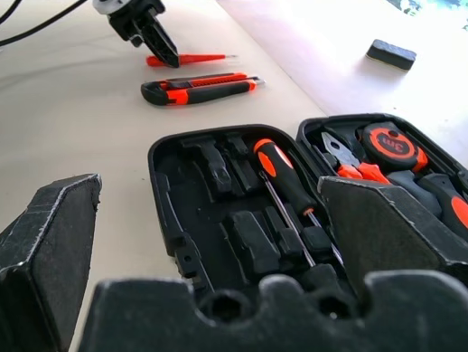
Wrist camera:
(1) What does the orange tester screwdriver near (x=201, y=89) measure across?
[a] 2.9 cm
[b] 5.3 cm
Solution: [a]
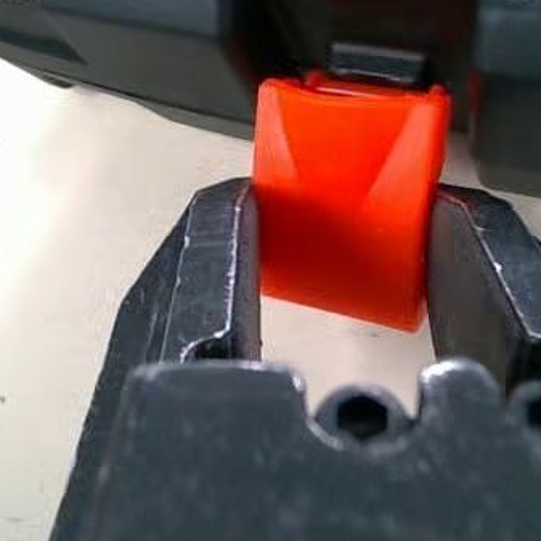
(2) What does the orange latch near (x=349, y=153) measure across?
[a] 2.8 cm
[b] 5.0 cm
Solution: [a]
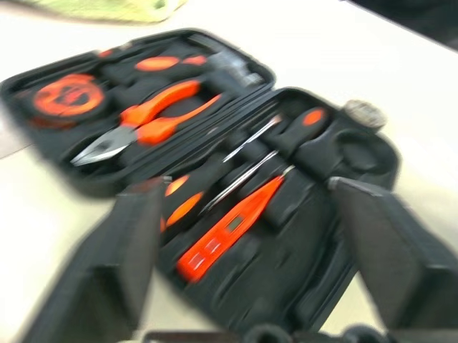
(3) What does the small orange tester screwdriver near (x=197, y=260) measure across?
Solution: 1.7 cm.
